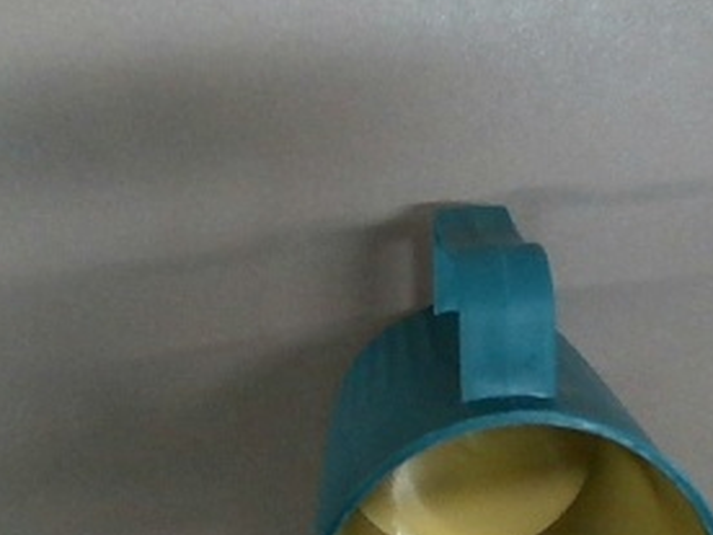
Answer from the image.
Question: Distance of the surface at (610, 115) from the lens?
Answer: Depth: 25.0 cm.

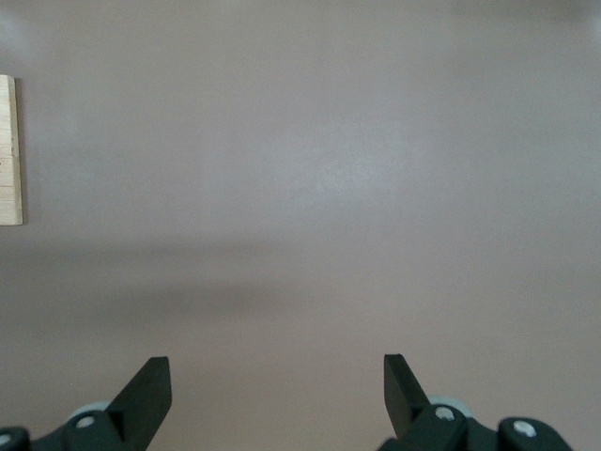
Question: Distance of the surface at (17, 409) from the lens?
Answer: Depth: 63.0 cm.

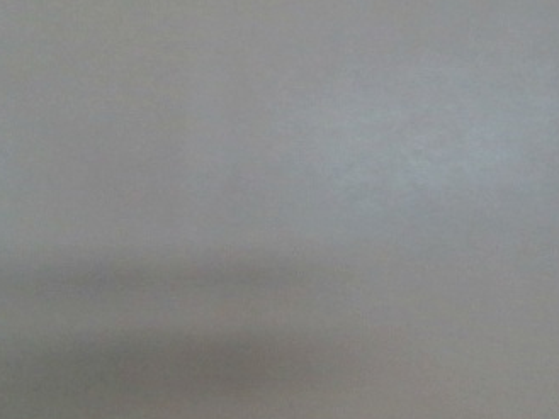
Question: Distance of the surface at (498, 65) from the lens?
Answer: Depth: 58.9 cm.

